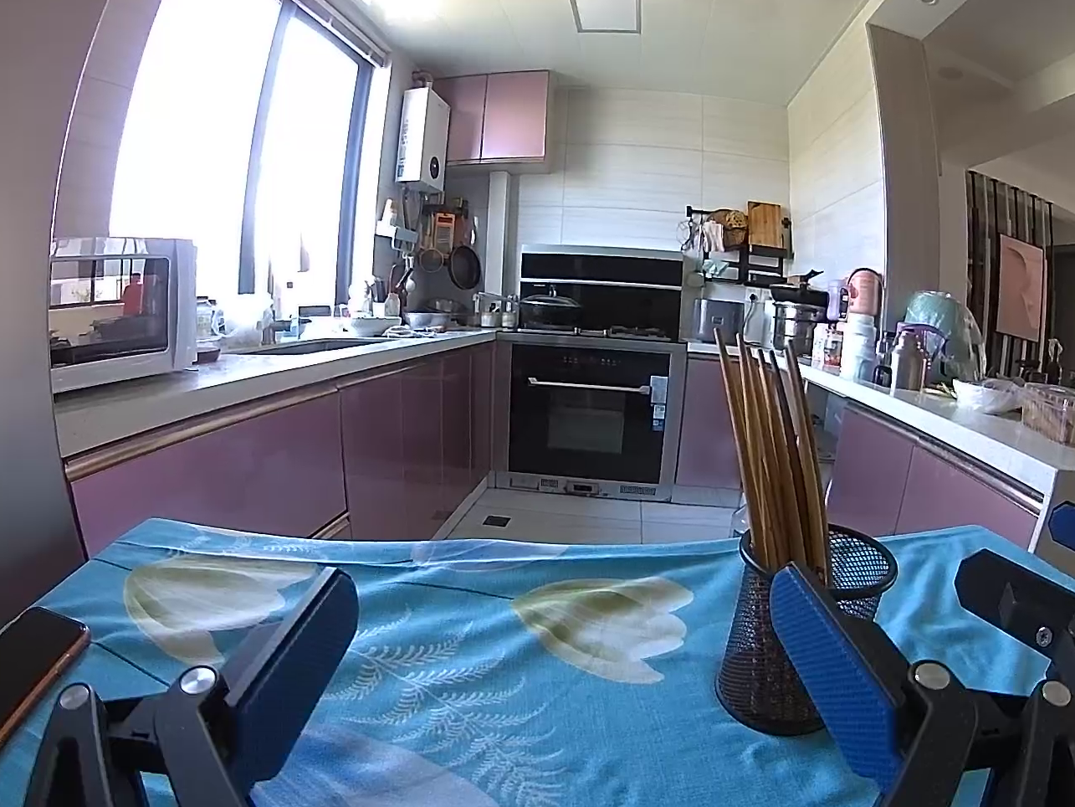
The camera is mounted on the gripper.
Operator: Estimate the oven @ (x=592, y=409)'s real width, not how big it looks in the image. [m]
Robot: Approx. 0.836 meters.
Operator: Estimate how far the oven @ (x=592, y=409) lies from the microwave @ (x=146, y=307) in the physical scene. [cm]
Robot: Approx. 201.6 centimeters.
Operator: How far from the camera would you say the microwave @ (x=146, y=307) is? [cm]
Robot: Approx. 65.7 centimeters.
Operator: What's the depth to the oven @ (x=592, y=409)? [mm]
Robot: Approx. 2475 millimeters.
